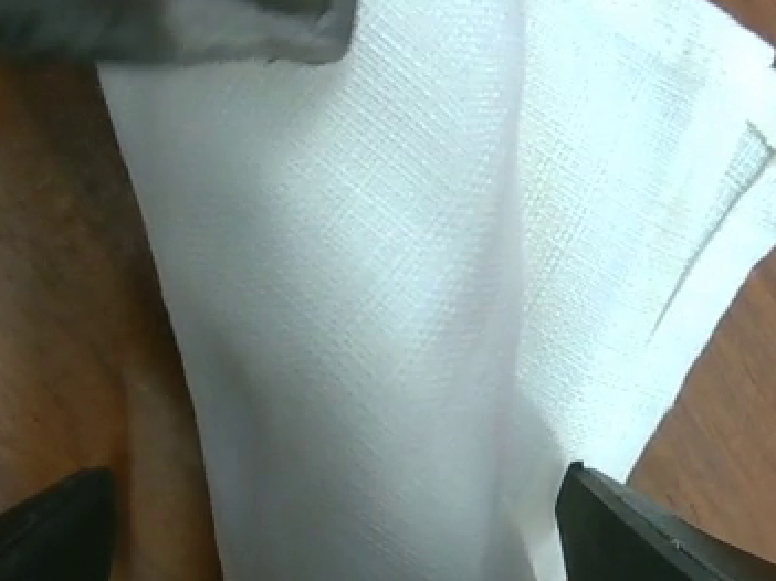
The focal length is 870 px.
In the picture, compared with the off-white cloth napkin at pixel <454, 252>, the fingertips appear lower.
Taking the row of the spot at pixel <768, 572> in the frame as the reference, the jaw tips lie above it.
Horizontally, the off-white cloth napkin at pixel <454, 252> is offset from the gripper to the right.
